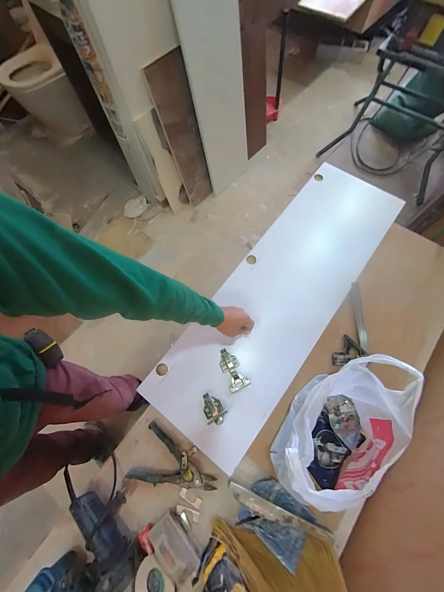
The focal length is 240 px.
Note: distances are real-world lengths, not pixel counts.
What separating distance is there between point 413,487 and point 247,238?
50.65 inches

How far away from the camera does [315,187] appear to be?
0.914 metres

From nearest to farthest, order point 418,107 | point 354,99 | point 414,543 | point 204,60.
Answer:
point 414,543 → point 204,60 → point 418,107 → point 354,99

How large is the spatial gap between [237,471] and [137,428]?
304 mm

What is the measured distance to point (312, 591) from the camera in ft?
1.718

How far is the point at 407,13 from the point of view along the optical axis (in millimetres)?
1221

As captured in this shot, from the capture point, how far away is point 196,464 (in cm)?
64.8

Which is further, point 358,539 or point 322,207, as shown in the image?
point 322,207

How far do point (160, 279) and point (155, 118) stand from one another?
1135 mm

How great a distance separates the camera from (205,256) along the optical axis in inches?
59.72

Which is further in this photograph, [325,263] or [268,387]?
[325,263]

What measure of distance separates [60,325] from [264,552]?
1.512 meters

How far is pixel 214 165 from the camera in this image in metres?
1.596

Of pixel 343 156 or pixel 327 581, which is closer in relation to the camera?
pixel 327 581

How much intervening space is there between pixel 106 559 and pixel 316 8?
313.7 centimetres

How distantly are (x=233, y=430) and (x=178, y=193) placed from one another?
4.489 ft

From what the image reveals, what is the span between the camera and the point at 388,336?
2.598 ft

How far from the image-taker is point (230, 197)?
1.637 meters

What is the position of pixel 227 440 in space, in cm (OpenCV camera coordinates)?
(1.4, 38.3, 62.9)

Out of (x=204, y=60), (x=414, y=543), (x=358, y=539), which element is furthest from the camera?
(x=204, y=60)

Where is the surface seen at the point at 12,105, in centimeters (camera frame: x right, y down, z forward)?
(-161.2, -147.1, 182.9)

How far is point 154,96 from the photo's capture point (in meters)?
1.058

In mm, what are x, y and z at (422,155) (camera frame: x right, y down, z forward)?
(1415, -990, 1672)
